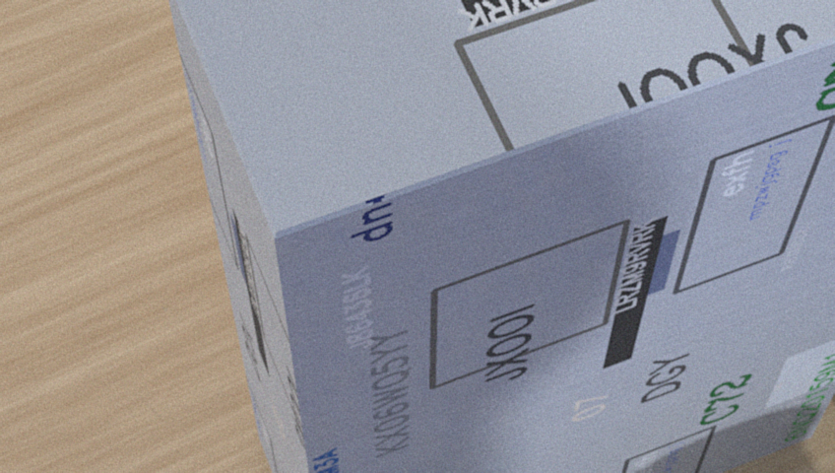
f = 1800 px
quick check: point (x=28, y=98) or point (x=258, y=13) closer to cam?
Point (x=258, y=13).
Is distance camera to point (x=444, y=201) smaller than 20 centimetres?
No.
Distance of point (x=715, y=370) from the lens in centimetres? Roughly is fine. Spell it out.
Forty-six centimetres.
